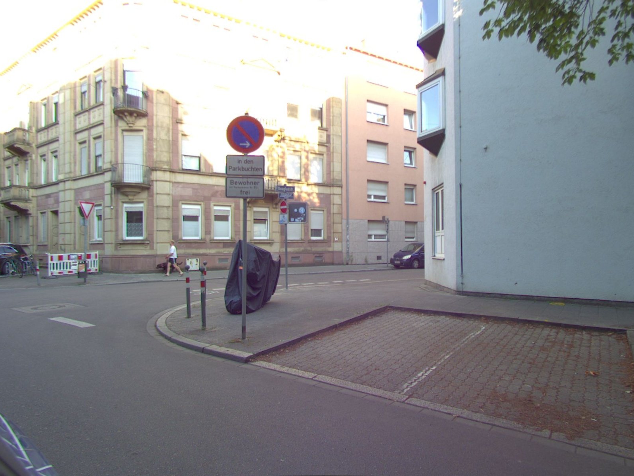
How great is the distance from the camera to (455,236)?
33.1ft

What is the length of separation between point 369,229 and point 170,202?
13.2 m

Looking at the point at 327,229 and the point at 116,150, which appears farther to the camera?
the point at 327,229

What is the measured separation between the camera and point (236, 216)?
22.3 meters

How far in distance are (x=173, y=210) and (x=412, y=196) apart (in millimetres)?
17528

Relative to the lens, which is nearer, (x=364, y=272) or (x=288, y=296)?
(x=288, y=296)

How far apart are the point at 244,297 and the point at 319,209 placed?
1755cm

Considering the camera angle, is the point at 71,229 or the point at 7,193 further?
the point at 7,193

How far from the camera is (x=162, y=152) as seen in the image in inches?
797

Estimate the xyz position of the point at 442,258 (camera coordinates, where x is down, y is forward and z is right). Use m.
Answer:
(0.58, 11.18, 3.58)

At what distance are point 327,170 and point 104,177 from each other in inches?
502

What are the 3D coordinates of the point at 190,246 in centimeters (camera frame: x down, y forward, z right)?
(43, 2103, -667)

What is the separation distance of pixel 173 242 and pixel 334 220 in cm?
1045

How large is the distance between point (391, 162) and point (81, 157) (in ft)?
64.4

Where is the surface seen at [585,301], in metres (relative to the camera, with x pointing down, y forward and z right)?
(1.31, 8.35, 5.76)

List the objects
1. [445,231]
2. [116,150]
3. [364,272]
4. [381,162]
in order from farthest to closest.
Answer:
[381,162]
[364,272]
[116,150]
[445,231]

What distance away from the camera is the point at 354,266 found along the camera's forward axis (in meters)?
26.3

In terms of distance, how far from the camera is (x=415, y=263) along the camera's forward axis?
2428 cm

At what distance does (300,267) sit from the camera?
79.8ft

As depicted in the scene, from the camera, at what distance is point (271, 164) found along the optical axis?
2341 centimetres

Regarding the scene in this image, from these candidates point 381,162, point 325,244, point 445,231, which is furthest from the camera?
point 381,162

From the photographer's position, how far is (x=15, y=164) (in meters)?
28.4

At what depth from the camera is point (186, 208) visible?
2114 cm
